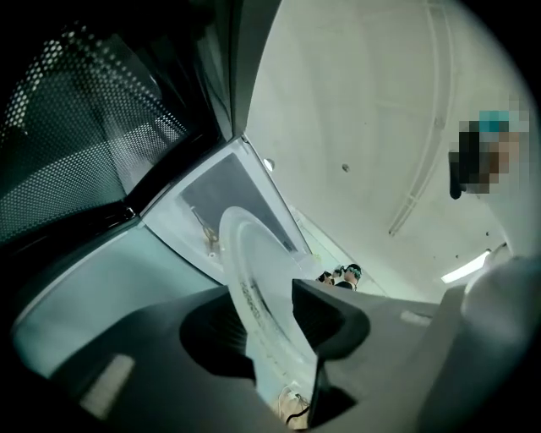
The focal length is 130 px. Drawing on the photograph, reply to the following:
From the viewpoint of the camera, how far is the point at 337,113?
2.03 m

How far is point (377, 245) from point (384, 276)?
0.75 meters

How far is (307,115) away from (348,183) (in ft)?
6.85

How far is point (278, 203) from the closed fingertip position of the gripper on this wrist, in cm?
16.0

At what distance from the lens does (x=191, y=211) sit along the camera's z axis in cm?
31.4

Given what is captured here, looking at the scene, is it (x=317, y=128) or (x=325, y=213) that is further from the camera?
(x=325, y=213)

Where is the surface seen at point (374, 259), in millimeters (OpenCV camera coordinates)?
(2368, 969, 2420)

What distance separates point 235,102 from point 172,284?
10.71 inches

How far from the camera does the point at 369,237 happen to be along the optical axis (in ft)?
8.85

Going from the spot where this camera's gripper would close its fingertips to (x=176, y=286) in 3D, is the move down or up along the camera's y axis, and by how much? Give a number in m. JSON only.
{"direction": "down", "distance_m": 0.070}

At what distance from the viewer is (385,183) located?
2103mm

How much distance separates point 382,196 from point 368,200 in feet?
1.44

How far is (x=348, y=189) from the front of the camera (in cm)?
321.0

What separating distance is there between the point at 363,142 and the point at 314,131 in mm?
1316

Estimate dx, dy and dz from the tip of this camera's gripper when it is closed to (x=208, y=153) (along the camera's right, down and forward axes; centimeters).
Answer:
(-9.1, -13.8, 3.8)

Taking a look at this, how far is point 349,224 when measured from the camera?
304.7 centimetres

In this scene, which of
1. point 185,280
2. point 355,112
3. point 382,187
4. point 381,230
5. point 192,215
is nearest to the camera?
point 185,280

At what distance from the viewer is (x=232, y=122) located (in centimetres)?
10.9

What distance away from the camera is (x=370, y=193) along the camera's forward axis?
8.519 feet

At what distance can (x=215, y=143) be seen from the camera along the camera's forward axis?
132 millimetres

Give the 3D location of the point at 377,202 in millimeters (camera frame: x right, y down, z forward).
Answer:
(2543, -358, 2555)

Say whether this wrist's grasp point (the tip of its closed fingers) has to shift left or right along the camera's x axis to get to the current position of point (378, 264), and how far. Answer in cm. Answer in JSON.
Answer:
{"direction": "right", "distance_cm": 242.6}

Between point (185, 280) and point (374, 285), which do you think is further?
point (374, 285)

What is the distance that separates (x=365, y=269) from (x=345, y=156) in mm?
2655

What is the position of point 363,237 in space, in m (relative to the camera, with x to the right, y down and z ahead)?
(2.290, 0.493, 2.760)

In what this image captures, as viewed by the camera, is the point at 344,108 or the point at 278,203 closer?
the point at 278,203

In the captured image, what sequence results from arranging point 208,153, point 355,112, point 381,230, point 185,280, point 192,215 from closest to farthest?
1. point 208,153
2. point 185,280
3. point 192,215
4. point 355,112
5. point 381,230
